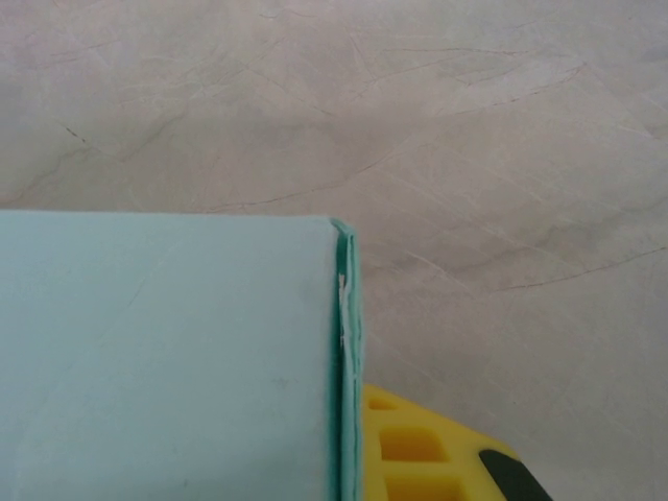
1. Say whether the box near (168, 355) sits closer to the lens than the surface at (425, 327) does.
yes
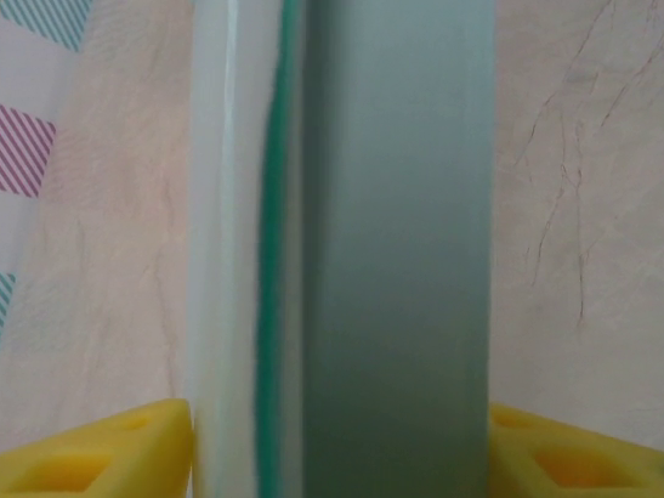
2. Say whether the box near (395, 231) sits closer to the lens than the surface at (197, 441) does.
yes
